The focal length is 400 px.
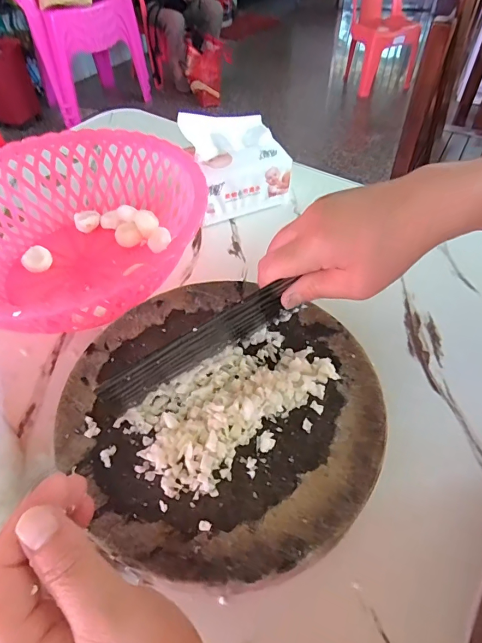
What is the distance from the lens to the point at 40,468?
332 mm

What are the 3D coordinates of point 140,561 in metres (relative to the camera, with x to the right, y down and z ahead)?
(-0.064, 0.151, 0.257)

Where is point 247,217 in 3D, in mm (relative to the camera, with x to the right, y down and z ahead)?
(9, -139, 540)

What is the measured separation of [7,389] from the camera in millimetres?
382

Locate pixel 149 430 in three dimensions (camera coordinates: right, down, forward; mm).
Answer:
(-70, 84, 311)

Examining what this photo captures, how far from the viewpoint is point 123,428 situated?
313mm

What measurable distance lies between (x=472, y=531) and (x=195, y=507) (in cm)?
20.7

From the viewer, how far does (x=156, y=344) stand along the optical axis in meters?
0.364

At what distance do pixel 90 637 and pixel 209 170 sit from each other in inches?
17.82

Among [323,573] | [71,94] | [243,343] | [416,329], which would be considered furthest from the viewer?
[71,94]

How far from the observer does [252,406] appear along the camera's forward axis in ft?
0.995

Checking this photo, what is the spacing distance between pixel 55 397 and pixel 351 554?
0.286 m

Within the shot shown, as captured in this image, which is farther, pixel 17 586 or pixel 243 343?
pixel 243 343

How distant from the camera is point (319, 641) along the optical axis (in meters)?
0.266

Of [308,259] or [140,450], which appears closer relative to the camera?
[308,259]

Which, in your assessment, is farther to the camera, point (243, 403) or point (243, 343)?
point (243, 343)

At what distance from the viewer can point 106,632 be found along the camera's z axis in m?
0.156

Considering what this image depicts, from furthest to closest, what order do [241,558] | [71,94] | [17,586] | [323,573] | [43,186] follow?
[71,94]
[43,186]
[323,573]
[241,558]
[17,586]

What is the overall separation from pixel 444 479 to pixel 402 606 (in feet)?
0.332

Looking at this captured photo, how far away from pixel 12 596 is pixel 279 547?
0.154 metres

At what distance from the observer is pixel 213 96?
2.393 metres

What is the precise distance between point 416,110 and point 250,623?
1.163 m

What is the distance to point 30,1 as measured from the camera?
73.34 inches
